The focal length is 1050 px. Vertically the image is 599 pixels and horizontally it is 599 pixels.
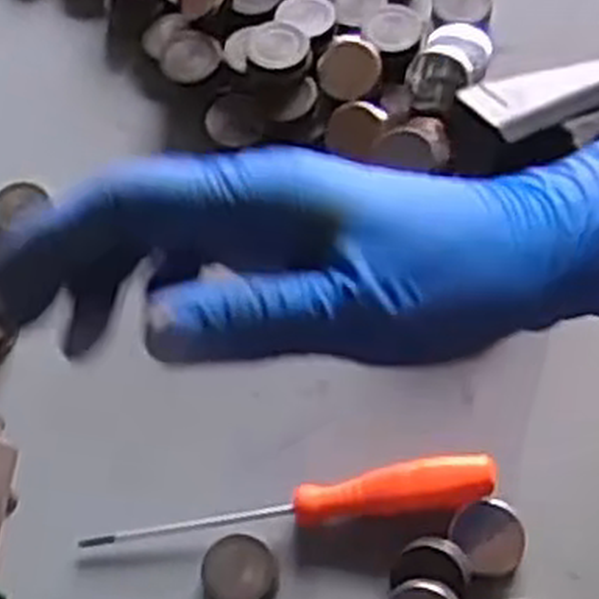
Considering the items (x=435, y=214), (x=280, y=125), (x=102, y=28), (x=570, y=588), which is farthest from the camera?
(x=102, y=28)

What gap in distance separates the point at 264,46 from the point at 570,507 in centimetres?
28.3

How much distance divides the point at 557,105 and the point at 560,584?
0.22 meters

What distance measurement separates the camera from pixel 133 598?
476mm

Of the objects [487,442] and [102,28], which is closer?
[487,442]

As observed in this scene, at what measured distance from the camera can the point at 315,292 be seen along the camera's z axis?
0.26 m

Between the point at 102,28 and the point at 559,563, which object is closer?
the point at 559,563

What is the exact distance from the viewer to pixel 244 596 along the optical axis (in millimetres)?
452

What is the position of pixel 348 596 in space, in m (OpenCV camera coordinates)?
(0.021, 0.130, 0.453)

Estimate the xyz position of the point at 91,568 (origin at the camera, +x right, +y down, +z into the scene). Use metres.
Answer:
(-0.095, 0.123, 0.479)

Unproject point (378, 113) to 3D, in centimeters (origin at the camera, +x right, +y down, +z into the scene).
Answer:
(4.2, -9.9, 56.2)

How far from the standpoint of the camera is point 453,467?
464 millimetres

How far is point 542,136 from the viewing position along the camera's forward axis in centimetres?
35.5

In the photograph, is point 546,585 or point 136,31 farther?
point 136,31

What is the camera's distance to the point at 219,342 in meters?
0.26

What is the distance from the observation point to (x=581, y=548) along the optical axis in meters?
0.46

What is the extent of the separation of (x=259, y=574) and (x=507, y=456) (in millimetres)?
122

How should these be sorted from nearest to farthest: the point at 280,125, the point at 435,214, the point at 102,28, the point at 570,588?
the point at 435,214 < the point at 570,588 < the point at 280,125 < the point at 102,28

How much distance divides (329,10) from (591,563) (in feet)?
1.08

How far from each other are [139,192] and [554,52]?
0.39 m

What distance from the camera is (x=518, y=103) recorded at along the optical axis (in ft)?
1.19

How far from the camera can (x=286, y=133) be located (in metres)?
0.57

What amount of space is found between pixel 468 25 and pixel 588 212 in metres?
0.31
